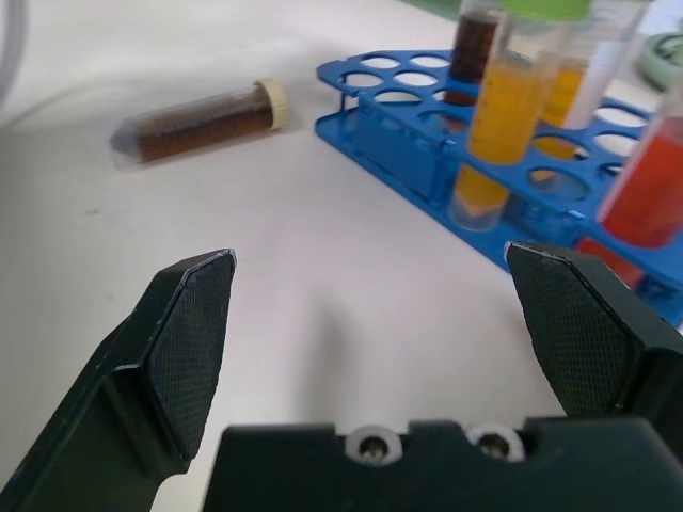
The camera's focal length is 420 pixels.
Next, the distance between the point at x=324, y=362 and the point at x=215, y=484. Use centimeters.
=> approximately 12.0 centimeters
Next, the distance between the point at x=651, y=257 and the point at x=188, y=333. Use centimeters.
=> approximately 16.9 centimeters
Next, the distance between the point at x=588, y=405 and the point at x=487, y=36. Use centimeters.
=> approximately 24.3 centimeters
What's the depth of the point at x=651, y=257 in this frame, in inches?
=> approximately 6.2 inches
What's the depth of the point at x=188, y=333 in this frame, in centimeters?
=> approximately 7.4 centimeters
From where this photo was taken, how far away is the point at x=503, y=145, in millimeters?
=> approximately 195 millimeters
